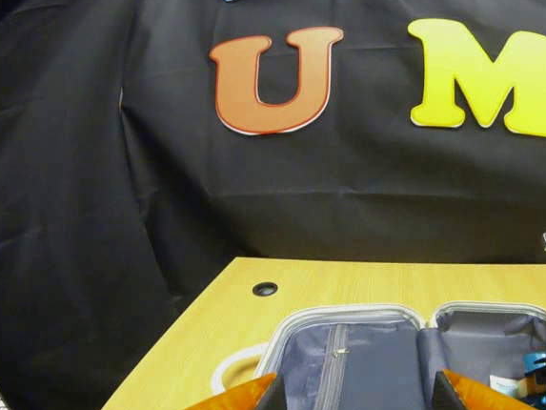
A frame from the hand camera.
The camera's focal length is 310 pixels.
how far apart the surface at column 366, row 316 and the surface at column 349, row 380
0.121 m
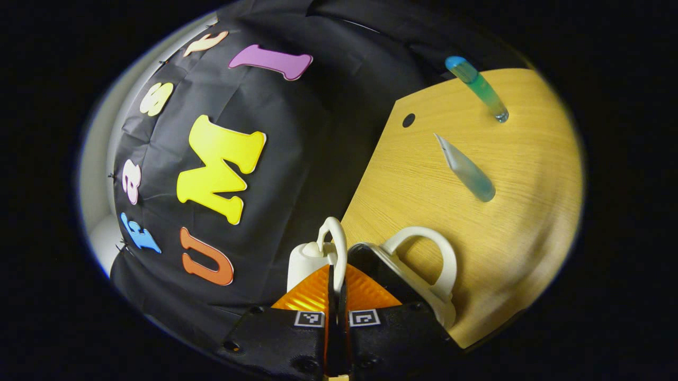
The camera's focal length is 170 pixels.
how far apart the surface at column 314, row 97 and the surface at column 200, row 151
0.418 m
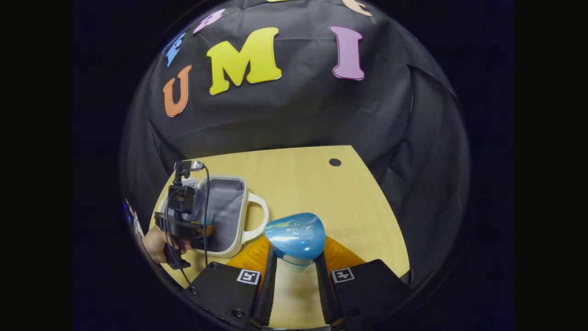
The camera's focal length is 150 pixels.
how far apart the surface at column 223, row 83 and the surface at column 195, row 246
0.723 m
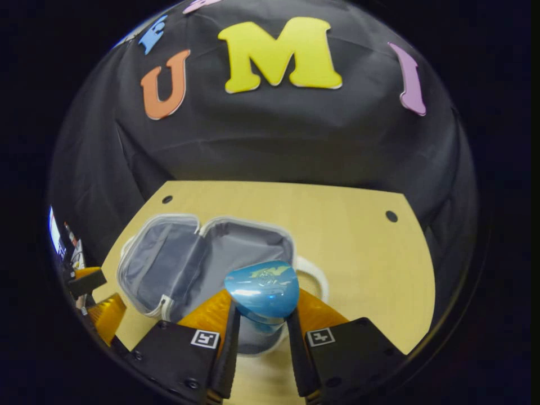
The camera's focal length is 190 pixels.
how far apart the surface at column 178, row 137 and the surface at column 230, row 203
0.355 m
